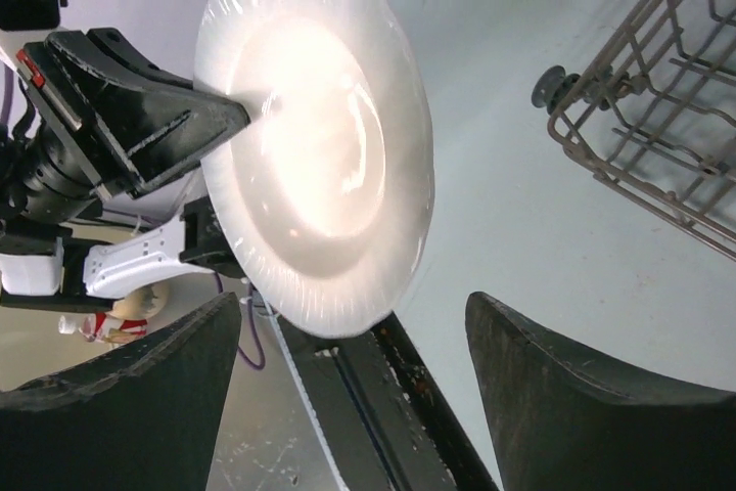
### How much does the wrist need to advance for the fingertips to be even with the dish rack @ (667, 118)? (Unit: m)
0.189 m more.

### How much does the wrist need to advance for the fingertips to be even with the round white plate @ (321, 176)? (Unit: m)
0.094 m more.

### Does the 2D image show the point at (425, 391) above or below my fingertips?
The point at (425, 391) appears below the fingertips in the 2D image.

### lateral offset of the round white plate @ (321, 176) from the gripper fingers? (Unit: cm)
It comes to 1.6 cm to the left.

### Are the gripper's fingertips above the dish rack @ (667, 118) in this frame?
No.

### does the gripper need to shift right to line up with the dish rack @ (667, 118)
yes

